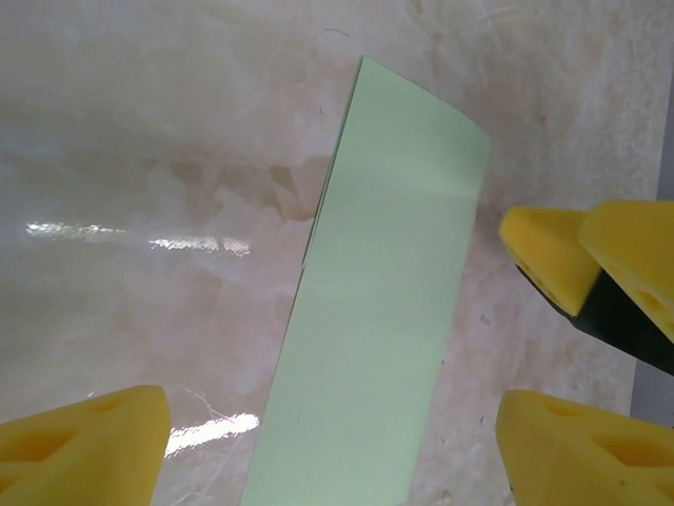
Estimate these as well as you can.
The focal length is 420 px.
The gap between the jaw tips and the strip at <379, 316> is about 10.7 centimeters.
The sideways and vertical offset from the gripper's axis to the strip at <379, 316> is 2.2 centimeters right and 4.1 centimeters down.
